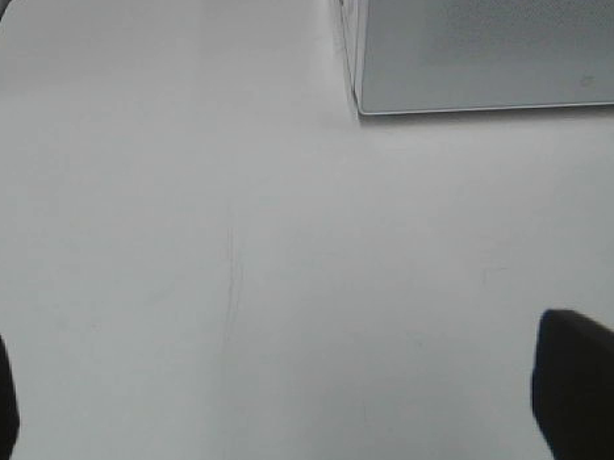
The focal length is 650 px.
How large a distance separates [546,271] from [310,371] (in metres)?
0.178

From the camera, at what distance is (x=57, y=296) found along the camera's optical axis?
446 millimetres

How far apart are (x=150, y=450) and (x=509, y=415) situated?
209mm

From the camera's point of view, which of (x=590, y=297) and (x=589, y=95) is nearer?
(x=590, y=297)

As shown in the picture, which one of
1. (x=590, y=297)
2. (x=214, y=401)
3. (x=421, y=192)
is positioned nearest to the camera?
(x=214, y=401)

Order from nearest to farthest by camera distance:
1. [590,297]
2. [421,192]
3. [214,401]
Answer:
1. [214,401]
2. [590,297]
3. [421,192]

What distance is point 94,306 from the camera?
440 millimetres

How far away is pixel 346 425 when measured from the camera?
0.386m

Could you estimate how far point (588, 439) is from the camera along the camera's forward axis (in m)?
0.108

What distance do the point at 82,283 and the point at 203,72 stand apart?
0.249 meters

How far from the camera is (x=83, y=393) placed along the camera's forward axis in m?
0.400

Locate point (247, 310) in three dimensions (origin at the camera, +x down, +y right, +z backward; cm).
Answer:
(5.4, -4.0, -43.7)

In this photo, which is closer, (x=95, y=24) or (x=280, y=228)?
(x=280, y=228)

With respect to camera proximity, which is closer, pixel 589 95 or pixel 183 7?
pixel 589 95

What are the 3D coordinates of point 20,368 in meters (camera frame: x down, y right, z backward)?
(0.088, -0.183, -0.412)

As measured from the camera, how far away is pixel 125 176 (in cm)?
52.0

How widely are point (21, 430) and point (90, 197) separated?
0.617 ft

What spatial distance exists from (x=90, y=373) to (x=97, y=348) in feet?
0.057

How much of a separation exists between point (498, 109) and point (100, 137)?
342 millimetres

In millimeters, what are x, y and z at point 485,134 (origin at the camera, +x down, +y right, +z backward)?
(-79, 148, -544)

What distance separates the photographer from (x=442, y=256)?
1.525 ft

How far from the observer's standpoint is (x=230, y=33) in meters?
0.648

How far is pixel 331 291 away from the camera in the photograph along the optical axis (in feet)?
1.467
